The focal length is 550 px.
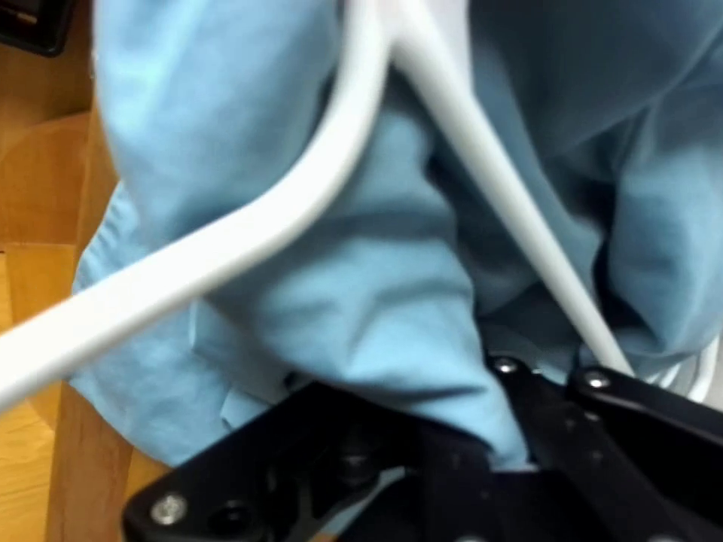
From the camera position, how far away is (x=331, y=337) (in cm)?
9.1

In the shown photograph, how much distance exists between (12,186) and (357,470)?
19.14 inches

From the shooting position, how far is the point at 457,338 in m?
0.10

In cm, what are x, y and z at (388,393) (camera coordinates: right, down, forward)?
(0.5, 2.1, 9.5)

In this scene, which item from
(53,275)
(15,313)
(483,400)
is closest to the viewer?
(483,400)

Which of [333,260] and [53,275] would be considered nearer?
[333,260]

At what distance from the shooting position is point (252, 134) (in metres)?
0.08

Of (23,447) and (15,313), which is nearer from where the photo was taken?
(23,447)

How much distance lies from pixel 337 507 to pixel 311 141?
75 mm

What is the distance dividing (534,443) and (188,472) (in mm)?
60

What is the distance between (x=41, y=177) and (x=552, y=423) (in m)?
0.51

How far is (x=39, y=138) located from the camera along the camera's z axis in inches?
18.55

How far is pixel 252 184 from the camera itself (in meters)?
0.08

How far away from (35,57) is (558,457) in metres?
0.51

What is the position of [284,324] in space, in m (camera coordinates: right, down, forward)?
(-0.013, 0.009, 0.090)

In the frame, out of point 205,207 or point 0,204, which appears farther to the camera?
point 0,204

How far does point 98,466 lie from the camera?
224mm

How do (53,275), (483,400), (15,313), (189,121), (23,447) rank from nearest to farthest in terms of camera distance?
1. (189,121)
2. (483,400)
3. (23,447)
4. (15,313)
5. (53,275)

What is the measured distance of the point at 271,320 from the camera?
0.295 feet

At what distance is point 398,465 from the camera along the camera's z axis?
120 mm

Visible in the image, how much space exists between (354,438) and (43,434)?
11.97 inches

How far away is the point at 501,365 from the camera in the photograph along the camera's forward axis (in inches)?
5.05

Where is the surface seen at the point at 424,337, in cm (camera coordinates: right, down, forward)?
(1.1, 1.2, 9.7)
